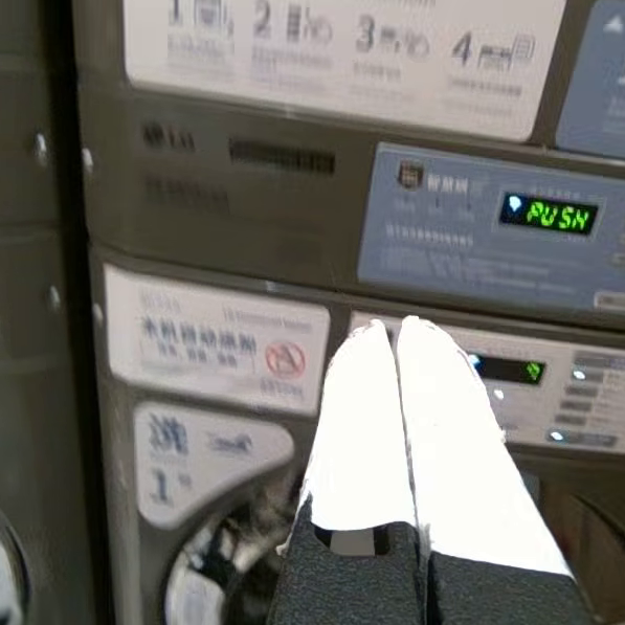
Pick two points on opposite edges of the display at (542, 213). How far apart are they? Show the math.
True span ≈ 6.7 cm
Edges: (503, 207), (594, 221)
Span in pixels = sqrt((594 - 503)^2 + (221 - 207)^2) = 92 px
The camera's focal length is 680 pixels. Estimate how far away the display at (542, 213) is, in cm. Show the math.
Depth = focal length * true span / span in pixels = 680 * 6.7 / 92 = 49.5 cm
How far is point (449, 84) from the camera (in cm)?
44.8
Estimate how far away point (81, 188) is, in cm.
57.3
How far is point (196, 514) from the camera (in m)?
0.67
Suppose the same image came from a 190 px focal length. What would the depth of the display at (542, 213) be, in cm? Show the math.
Depth = focal length * true span / span in pixels = 190 * 6.7 / 92 = 13.8 cm
